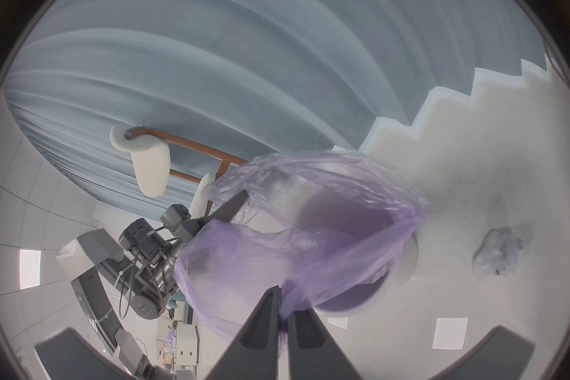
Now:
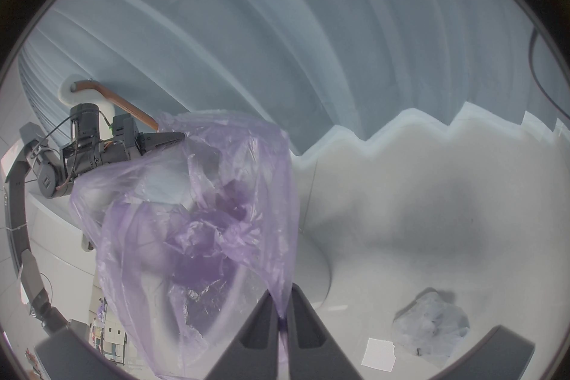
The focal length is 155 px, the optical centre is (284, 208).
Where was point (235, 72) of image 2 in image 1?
[293, 94]
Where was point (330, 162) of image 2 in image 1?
[384, 151]
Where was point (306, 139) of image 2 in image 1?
[359, 137]
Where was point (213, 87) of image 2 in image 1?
[265, 110]
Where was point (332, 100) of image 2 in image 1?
[372, 98]
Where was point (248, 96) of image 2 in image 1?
[305, 112]
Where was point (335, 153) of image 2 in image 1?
[385, 142]
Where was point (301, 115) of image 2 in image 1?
[350, 117]
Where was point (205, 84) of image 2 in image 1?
[258, 109]
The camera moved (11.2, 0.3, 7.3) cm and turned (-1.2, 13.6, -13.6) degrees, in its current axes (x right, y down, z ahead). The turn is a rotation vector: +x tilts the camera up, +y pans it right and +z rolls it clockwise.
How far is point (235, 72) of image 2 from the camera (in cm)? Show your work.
Same point in image 1: (293, 94)
Lens distortion: too large to triangulate
Depth by eye ≈ 25.5 cm
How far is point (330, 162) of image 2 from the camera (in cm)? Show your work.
Same point in image 1: (384, 151)
Lens distortion: too large to triangulate
Depth by eye ≈ 40.6 cm
